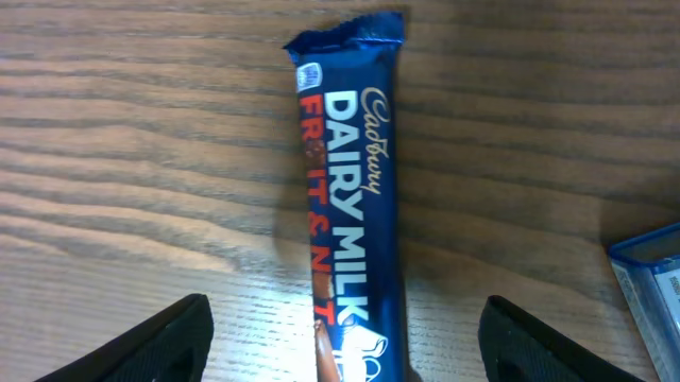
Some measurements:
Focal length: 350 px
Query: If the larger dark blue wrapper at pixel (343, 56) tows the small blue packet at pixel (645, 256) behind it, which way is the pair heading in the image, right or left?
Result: left
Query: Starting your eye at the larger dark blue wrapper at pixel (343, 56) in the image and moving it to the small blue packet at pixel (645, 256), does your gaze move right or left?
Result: right
